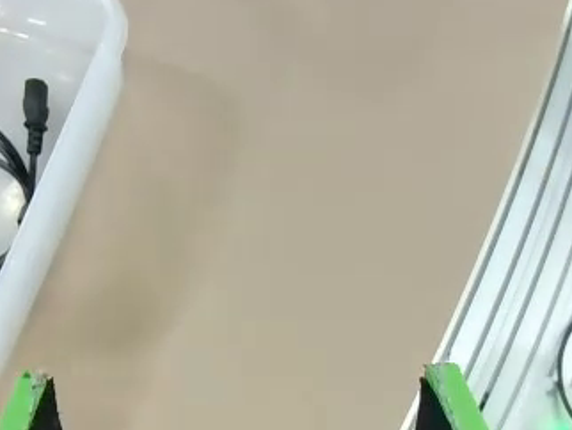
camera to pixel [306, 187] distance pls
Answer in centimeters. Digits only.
52.1
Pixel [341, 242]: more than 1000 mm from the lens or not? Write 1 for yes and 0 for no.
0
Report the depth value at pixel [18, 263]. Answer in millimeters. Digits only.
390
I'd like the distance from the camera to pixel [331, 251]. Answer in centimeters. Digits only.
51.1
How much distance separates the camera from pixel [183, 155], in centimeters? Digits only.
52.2
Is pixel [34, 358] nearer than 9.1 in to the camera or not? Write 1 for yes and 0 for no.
0
